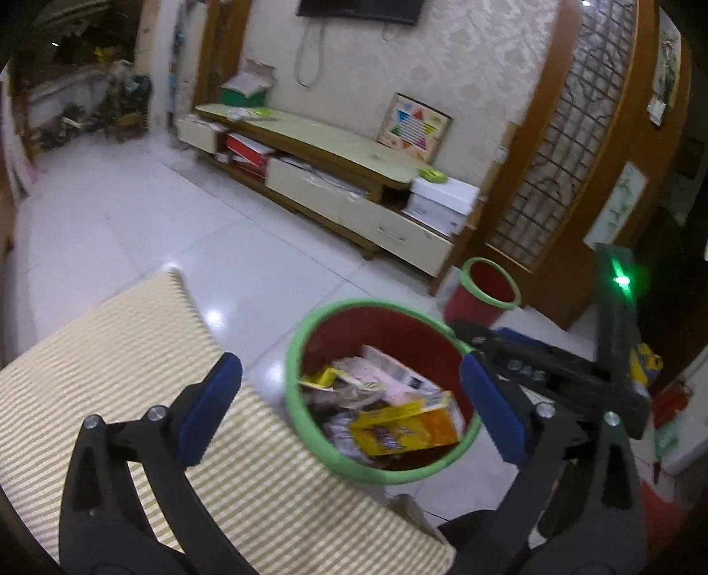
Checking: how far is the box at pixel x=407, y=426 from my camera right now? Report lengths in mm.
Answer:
273mm.
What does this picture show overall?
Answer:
A gripper's jaws are in a tiled living room, near a woven striped surface and a bin with discarded packaging in it, with a low cabinet along the wall.
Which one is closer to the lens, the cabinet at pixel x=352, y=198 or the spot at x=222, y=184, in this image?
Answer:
The cabinet at pixel x=352, y=198.
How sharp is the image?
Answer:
It is rather soft and blurry, with little fine detail.
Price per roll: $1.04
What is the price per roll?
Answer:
$1.04
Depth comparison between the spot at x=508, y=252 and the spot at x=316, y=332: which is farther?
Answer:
The spot at x=508, y=252.
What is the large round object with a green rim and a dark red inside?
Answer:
A trash bin
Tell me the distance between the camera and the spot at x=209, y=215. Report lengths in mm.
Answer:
1195mm.
